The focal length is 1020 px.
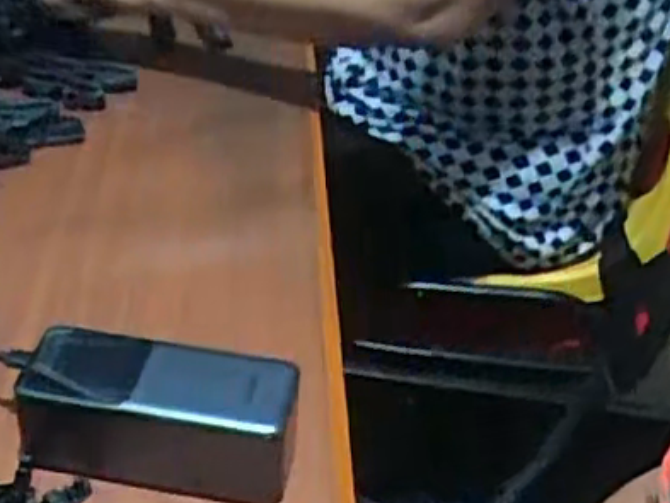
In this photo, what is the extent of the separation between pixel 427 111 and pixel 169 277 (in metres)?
0.379

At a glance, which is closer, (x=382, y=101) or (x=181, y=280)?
(x=181, y=280)

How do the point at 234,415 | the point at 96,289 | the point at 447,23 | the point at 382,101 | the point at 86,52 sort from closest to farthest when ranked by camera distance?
the point at 234,415
the point at 96,289
the point at 447,23
the point at 86,52
the point at 382,101

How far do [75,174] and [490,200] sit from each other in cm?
39.3

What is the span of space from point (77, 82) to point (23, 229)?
207 mm

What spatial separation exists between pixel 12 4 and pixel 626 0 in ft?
1.720

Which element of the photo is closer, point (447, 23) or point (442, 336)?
point (447, 23)

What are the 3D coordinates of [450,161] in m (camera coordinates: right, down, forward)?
(0.106, -0.083, 0.943)

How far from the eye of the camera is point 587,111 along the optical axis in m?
0.920

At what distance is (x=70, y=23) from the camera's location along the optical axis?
872 millimetres

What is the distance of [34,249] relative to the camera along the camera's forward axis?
63.8 centimetres

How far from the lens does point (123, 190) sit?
2.347 ft

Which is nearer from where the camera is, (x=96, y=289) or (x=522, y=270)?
(x=96, y=289)

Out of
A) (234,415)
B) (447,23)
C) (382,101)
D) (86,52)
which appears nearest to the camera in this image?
(234,415)

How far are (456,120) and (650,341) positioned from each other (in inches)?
12.36

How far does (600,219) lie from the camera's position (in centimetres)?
101.9

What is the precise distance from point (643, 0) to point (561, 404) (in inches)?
15.99

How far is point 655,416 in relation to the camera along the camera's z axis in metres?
1.070

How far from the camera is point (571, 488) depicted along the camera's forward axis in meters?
1.079

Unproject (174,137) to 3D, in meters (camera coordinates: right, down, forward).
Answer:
(-0.124, -0.088, 0.785)

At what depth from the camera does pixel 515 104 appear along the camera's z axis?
2.974ft

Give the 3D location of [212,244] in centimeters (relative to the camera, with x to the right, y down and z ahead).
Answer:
(-8.2, -0.5, 67.9)

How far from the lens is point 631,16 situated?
89.5cm
